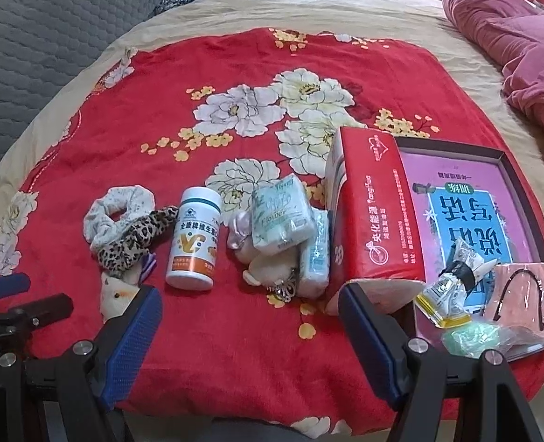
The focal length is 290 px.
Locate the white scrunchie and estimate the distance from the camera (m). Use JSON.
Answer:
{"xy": [115, 212], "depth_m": 0.334}

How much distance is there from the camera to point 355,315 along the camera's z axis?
103 millimetres

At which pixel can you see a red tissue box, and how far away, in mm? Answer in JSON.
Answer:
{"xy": [376, 216], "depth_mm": 231}

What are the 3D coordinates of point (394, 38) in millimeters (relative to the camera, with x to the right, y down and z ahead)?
(370, -527, 662)

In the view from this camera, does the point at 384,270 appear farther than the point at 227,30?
No

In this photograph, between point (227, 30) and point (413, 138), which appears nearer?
point (413, 138)

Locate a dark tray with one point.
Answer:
[520,198]

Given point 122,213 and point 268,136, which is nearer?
point 122,213

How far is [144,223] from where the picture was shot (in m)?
0.286

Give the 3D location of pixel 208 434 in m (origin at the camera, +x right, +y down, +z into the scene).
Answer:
(-0.058, 0.213, 0.221)

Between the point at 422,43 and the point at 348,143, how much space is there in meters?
0.704

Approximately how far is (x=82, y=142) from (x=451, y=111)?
71.2 centimetres

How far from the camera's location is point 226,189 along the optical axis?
0.361 meters

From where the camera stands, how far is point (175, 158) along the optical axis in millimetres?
399

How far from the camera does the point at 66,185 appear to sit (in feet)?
1.261

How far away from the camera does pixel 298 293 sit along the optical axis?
0.889ft

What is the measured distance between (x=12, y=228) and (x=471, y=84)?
102.9 cm

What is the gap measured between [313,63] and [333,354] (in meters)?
0.549

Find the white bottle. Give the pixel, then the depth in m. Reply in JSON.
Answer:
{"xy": [194, 244], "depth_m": 0.276}

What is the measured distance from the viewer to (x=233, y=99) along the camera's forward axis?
0.487 m

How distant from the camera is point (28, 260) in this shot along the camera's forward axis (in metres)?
0.304
